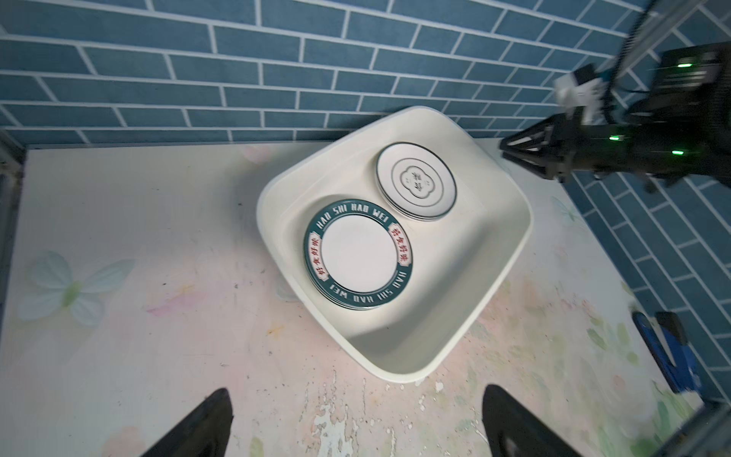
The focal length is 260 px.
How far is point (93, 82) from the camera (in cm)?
35.2
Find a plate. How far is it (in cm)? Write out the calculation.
Location: (359, 256)
Edges: (341, 200), (375, 307)
Size in the image = sqrt((375 - 341)^2 + (307 - 200)^2) = 112 px
Physical size: about 17.8 cm
Distance from the camera = focal length * physical size / size in the image = 260 * 17.8 / 112 = 41.3 cm
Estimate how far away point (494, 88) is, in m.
0.589
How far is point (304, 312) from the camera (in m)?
0.390
